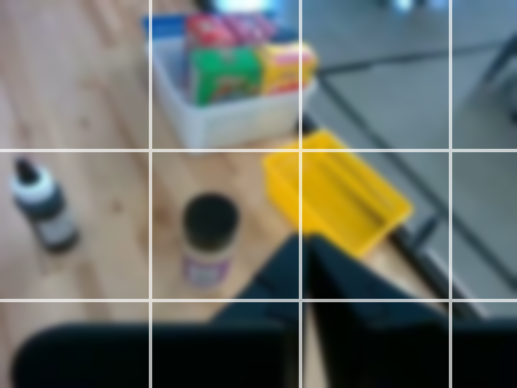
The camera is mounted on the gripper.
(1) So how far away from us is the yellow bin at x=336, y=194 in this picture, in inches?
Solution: 18.0 inches.
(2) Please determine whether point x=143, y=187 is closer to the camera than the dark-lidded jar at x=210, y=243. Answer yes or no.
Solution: no
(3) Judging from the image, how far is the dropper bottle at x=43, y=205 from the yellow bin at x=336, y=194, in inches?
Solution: I get 12.6 inches.
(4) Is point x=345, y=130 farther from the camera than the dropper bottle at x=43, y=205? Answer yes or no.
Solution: yes
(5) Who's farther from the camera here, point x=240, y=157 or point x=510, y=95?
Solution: Point x=510, y=95 lies farther out.
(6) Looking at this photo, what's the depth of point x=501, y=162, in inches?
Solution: 76.8 inches.
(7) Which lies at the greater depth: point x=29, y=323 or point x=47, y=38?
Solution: It would be point x=47, y=38.
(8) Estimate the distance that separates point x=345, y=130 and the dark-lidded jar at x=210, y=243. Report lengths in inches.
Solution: I get 68.0 inches.
